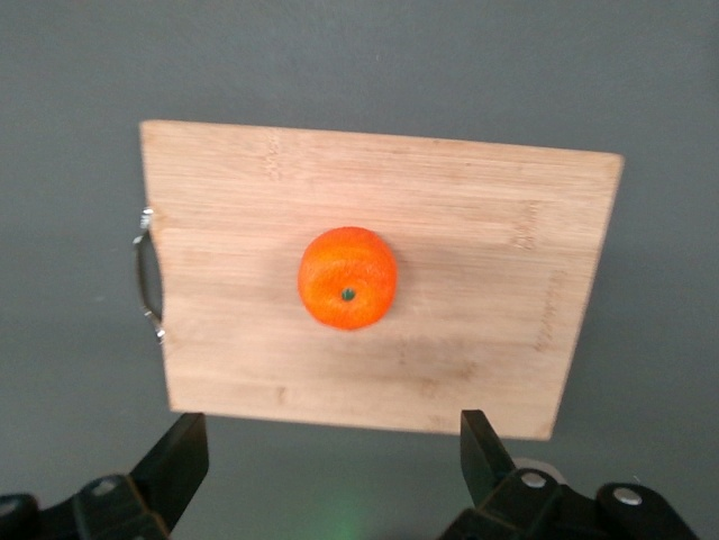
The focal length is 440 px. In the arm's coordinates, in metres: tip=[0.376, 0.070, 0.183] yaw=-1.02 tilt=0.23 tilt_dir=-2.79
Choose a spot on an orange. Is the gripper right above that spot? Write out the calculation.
Orange: at (346, 278)
Spot straight below the gripper: (354, 314)
Offset right in the picture ~ -0.005 m
Offset up in the picture ~ 0.024 m
Picture right, in the arm's axes = (cos(yaw), sin(yaw)) = (cos(-1.02), sin(-1.02)) = (0.523, -0.852)
Picture up, in the arm's axes = (-sin(yaw), cos(yaw)) = (0.852, 0.523)
Move = offset right * picture right + offset up * picture up = -0.005 * (0.523, -0.852) + 0.024 * (0.852, 0.523) = (0.018, 0.017) m
New position = tip + move = (0.376, 0.070) + (0.018, 0.017) = (0.394, 0.087) m
Length of the move = sqrt(0.018**2 + 0.017**2) = 0.025 m
Lined up (within 0.02 m)? 0.025 >= 0.02, so no
